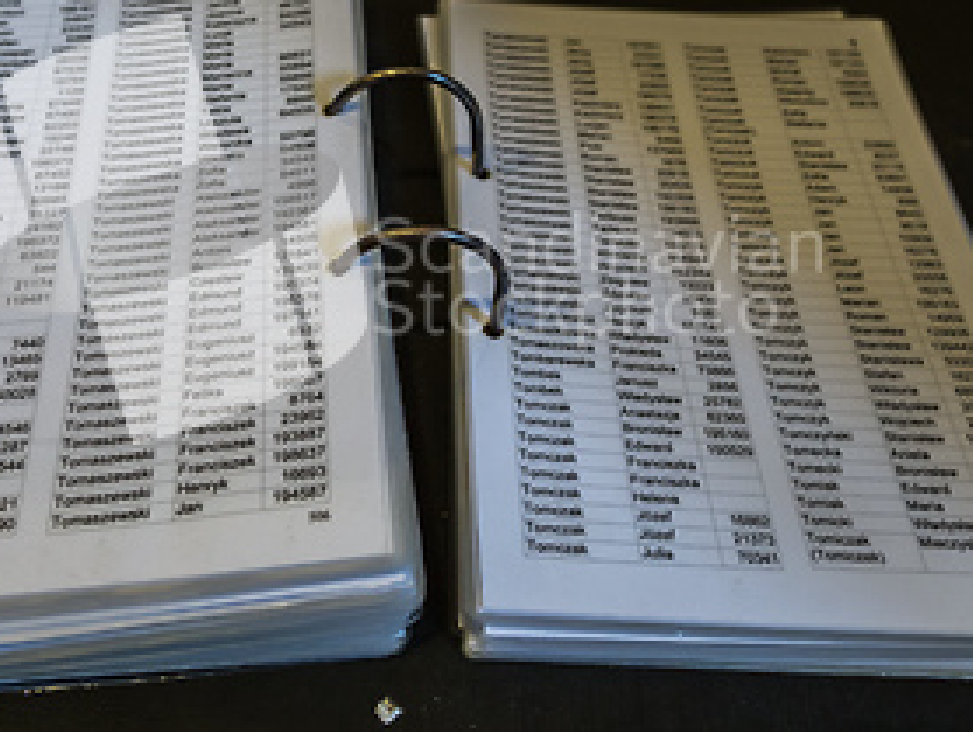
The white printed page near <68, 299> is more remote from the camera than point <120, 569> by 6 cm.
The second metal binder ring near <456, 239> is at a depth of 47 cm.
Between point <50, 453> and the metal binder ring near <432, 78>, the greater distance from the camera belongs to the metal binder ring near <432, 78>.
The photo places point <509, 506> at a depth of 44 cm.
The vector from point <50, 453> to the white printed page near <68, 299> has a length of 6 cm.
Point <57, 337> lies at roughly 47 cm from the camera.
As the crow flies, the metal binder ring near <432, 78> to the second metal binder ring near <456, 239> is 7 cm.
